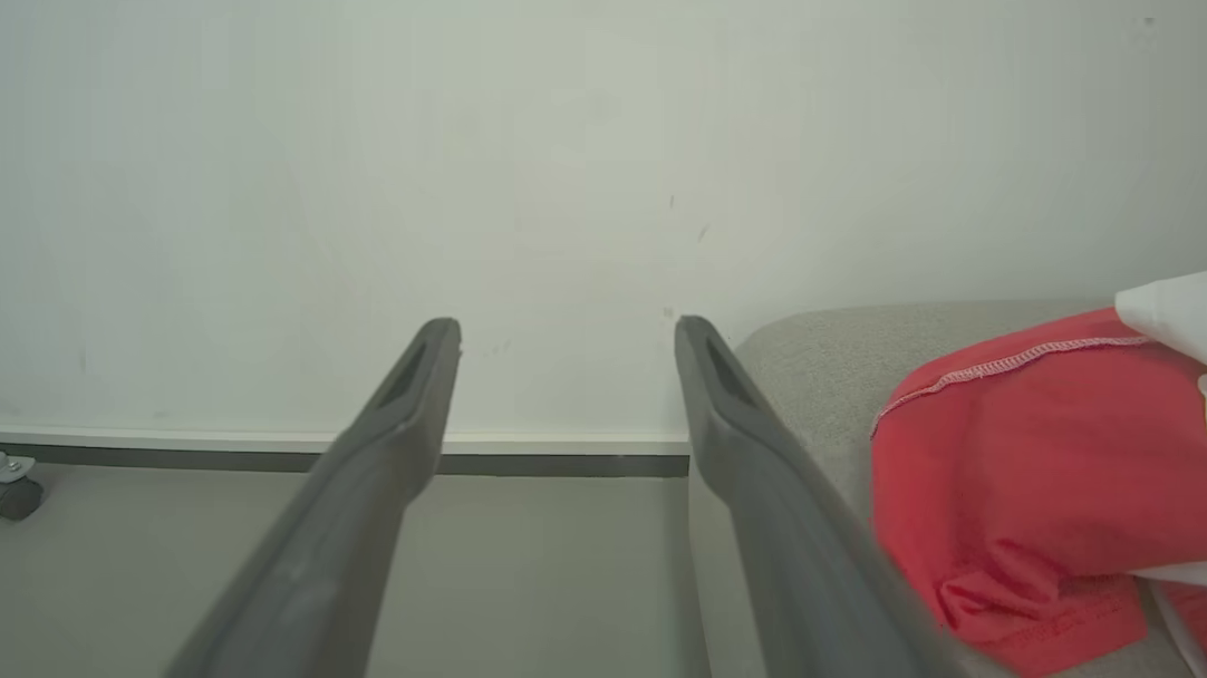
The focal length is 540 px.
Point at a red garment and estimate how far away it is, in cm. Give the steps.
Position in the image: (1059, 484)
Edge pixels: (987, 341), (1136, 588)
Apparent size = √((1136 − 987)² + (588 − 341)²) = 288 px
Physical size ≈ 11.5 cm
Distance from the camera = focal length × physical size / apparent size = 540 × 11.5 / 288 = 21.6 cm
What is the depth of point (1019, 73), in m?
0.462
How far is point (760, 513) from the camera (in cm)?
7.2
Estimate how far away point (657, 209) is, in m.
0.551
